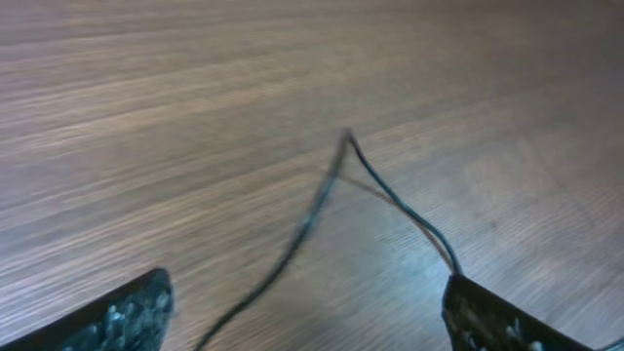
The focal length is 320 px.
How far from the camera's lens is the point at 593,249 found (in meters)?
0.245

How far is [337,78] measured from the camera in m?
0.259

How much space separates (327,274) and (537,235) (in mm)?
172

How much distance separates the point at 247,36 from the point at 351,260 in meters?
0.192

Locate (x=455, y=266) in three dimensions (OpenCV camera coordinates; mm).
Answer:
(93, 59, 205)

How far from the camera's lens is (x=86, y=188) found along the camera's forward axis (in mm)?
169

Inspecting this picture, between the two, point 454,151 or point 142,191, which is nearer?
point 142,191

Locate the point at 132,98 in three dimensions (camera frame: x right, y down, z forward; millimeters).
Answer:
(-116, -50, 201)

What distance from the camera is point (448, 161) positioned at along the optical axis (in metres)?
0.248

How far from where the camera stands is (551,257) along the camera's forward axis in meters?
0.230

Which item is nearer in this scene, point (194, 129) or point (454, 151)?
point (194, 129)

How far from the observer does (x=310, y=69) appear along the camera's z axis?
10.05 inches

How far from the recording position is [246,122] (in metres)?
0.215

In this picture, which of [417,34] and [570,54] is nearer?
[417,34]

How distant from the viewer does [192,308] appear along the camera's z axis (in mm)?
156

